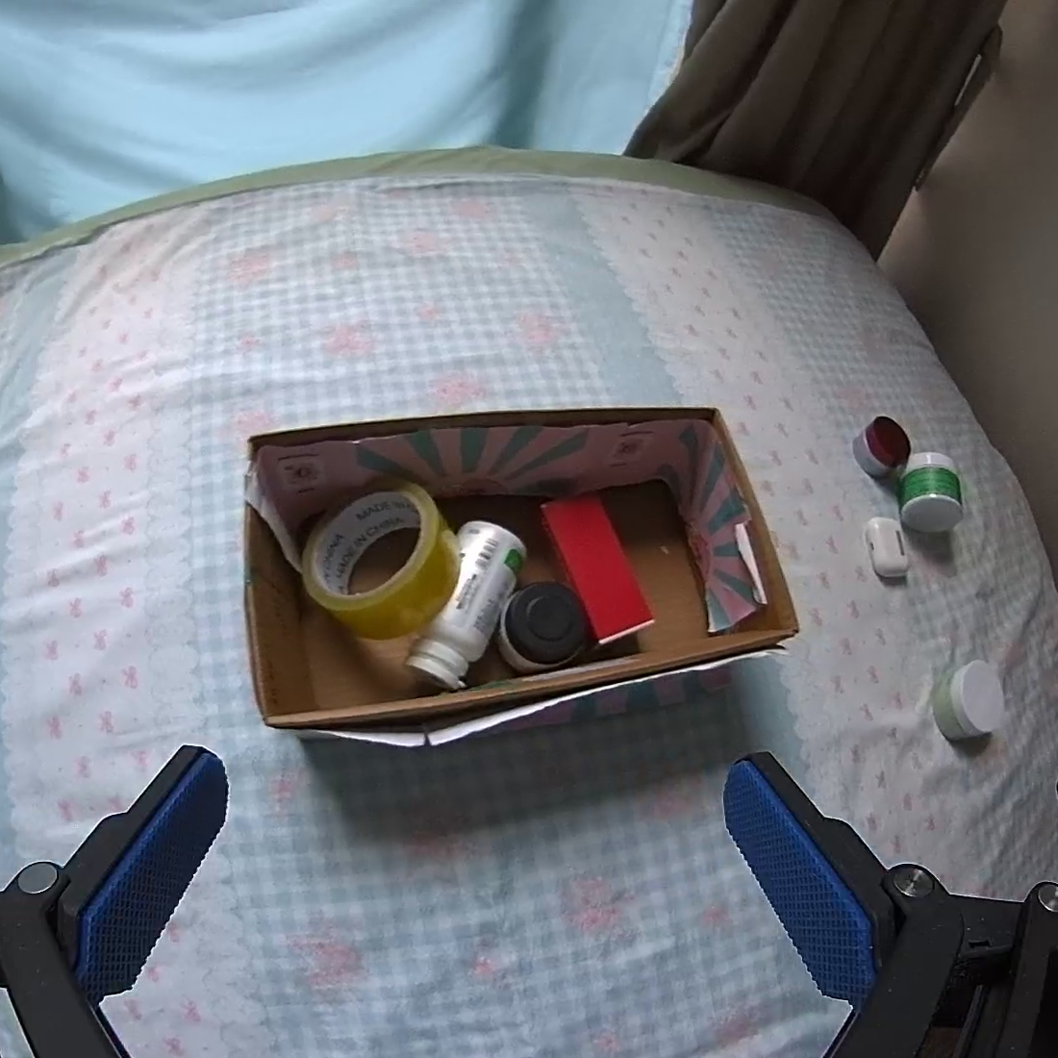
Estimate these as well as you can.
direction to move the open cardboard box located at (363, 709) to reach the red box located at (594, 568), left or right: right
direction to move the black-lidded jar to reach the open cardboard box located at (363, 709), left or right: left
Relative to the white bottle located at (472, 608), the red box located at (594, 568) is, in the camera's directions, 0.081m right, 0.025m up and 0.025m forward.
